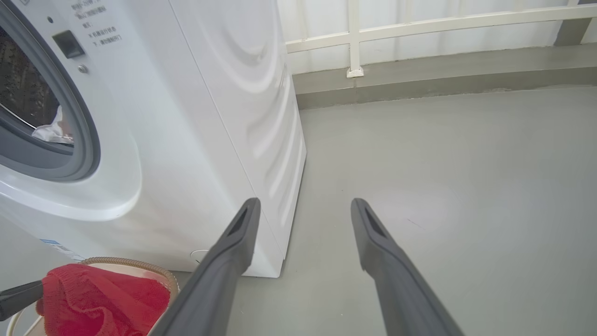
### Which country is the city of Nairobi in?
Nairobi is in Kenya.

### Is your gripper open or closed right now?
The gripper in the foreground is open.

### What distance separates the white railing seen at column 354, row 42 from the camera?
96.4 cm

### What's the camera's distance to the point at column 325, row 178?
71.1 cm

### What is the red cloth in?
A round container

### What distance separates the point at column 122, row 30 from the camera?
17.4 cm

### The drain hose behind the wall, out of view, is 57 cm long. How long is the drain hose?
57 cm

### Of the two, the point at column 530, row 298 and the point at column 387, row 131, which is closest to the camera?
the point at column 530, row 298

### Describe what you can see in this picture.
A white front-loading washing machine stands on a grey floor near a pale railing, with a red cloth in a round container at the lower left and dark gripper fingers in the foreground.

